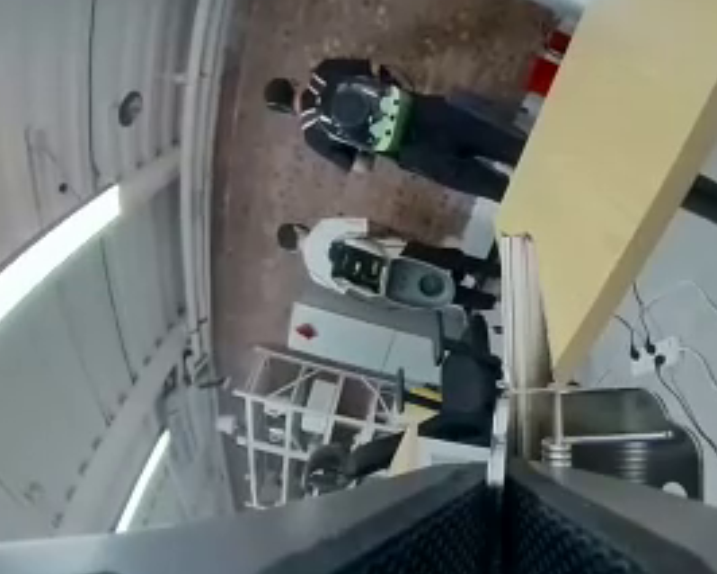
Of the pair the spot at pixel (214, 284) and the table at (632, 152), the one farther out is the spot at pixel (214, 284).
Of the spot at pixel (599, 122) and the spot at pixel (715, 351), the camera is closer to the spot at pixel (599, 122).
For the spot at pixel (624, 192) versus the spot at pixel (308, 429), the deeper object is the spot at pixel (308, 429).
